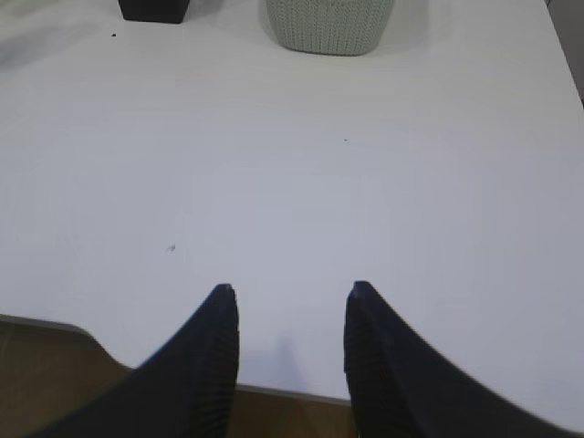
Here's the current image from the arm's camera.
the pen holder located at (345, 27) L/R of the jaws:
right
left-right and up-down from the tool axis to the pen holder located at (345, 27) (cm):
6.9 right, 4.3 up
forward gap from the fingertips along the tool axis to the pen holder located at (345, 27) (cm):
42.1
